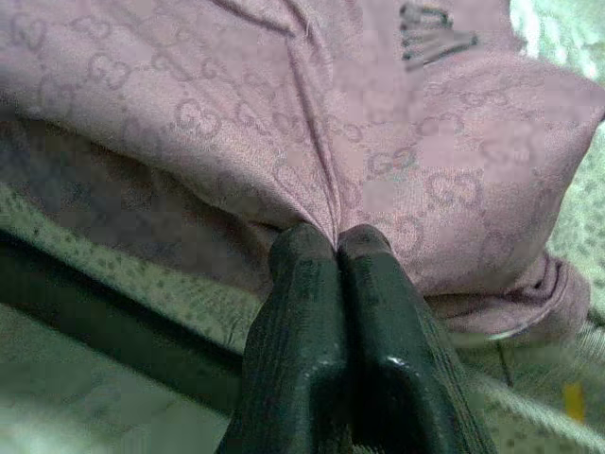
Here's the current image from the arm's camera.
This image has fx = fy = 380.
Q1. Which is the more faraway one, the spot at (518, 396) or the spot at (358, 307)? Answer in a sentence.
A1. When the spot at (518, 396) and the spot at (358, 307) are compared by camera distance, the farther is the spot at (518, 396).

